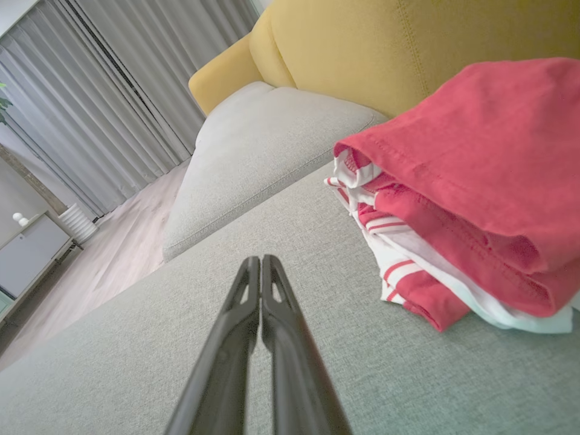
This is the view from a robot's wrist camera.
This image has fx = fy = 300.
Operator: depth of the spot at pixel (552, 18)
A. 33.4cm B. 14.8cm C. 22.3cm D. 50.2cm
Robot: D.
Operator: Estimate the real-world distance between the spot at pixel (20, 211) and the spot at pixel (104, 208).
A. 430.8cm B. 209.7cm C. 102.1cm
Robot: C.
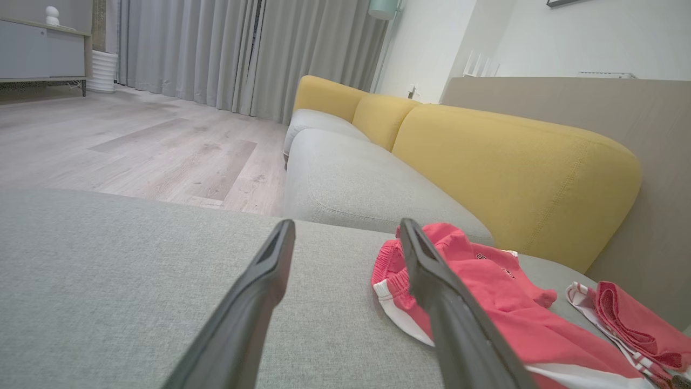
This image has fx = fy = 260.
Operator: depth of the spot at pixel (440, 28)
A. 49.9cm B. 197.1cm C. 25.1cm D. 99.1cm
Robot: B.
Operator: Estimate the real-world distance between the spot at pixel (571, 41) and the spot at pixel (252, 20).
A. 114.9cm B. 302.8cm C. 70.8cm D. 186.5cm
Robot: B.
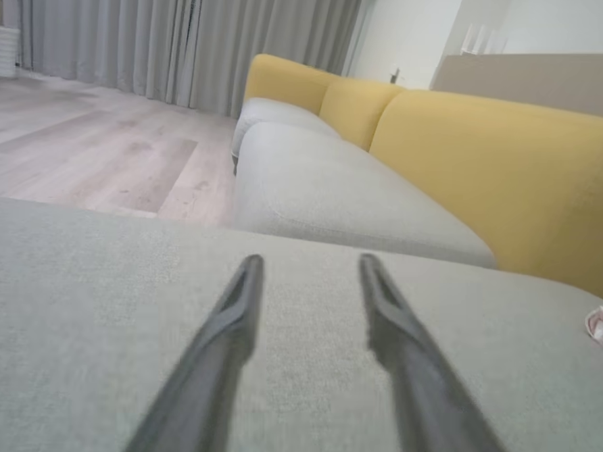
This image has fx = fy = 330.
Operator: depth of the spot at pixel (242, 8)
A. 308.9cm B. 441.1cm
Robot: A.
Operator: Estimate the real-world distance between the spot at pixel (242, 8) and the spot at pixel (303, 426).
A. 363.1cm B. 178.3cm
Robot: A.
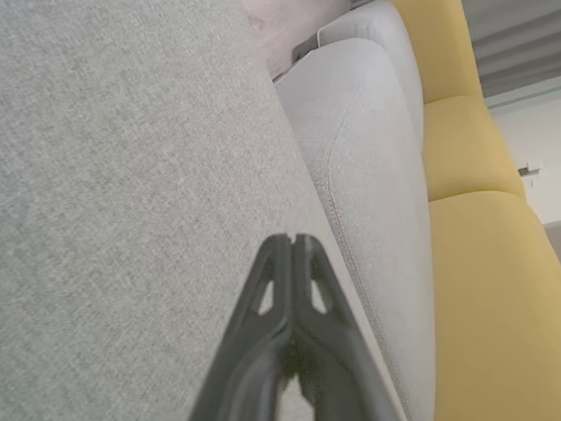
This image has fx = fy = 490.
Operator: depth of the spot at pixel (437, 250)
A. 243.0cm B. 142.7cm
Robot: B.
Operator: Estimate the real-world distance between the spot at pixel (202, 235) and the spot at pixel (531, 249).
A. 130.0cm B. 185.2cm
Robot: A.
